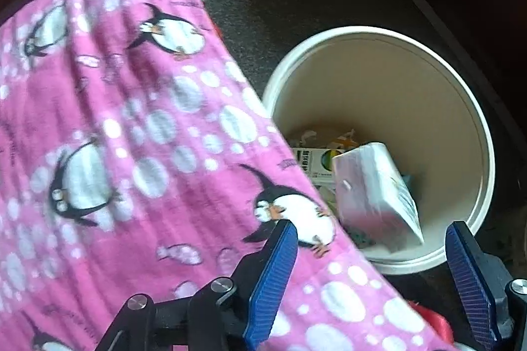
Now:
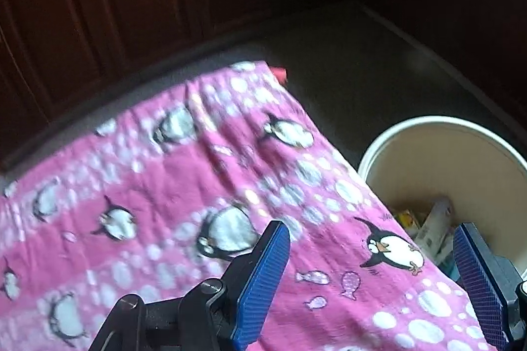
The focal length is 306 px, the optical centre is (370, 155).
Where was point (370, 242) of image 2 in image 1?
[260, 204]
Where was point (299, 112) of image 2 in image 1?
[194, 6]
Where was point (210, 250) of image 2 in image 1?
[63, 208]
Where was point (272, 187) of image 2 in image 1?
[138, 114]
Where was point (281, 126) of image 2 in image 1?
[165, 25]
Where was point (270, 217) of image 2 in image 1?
[130, 160]
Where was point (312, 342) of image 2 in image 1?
hidden
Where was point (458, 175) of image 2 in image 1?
[392, 100]
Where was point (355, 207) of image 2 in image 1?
[243, 148]
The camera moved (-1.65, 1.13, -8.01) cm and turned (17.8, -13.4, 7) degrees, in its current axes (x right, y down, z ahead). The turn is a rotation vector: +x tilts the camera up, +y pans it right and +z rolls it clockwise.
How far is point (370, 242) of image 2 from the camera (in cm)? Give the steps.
In image 1: (260, 204)
Lens distortion: too large to triangulate
Depth: about 22.4 cm
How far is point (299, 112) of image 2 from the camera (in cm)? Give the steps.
In image 1: (194, 6)
Lens distortion: too large to triangulate
Depth: about 30.3 cm
